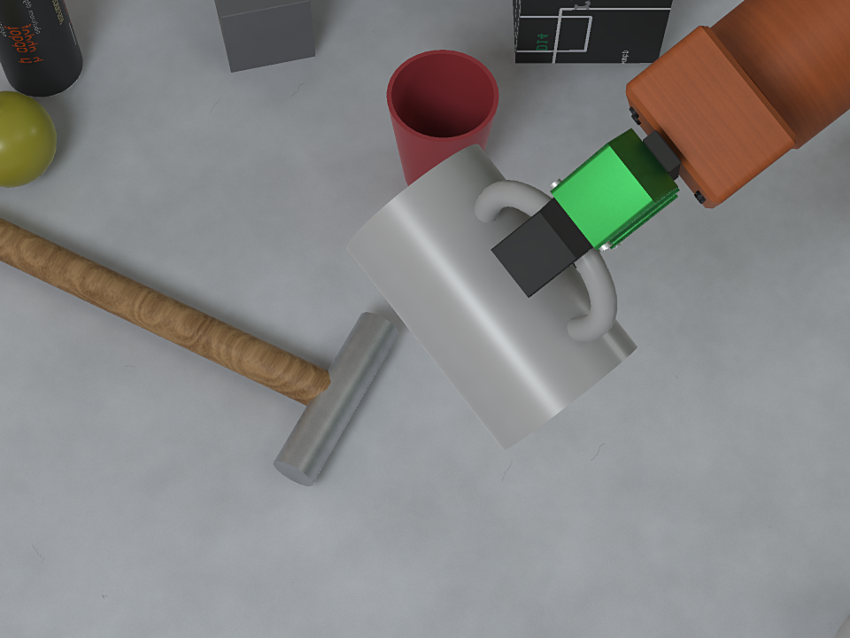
I want to know how far the mug at [482, 305] is from the cup at [439, 108]. Roughly is fine. approximately 418 mm
Say the depth of the hammer at [224, 345]. Roughly is fine. approximately 883 mm
Checking: how far is point [233, 368] from my camera right now? Roughly is fine. approximately 887 mm
I want to know how far the cup at [439, 108] is from the camera. Roughly is fine. approximately 949 mm
Check which of the mug at [482, 305] and point [556, 42] is farther from the camera. point [556, 42]
Farther one, point [390, 261] or point [24, 3]? point [24, 3]
Checking: how far is point [24, 3] from point [233, 368]? Roughly is fine. approximately 263 mm
Measure the straight-line distance from the hammer at [224, 345] to point [606, 204]. Roughly is fine. approximately 434 mm
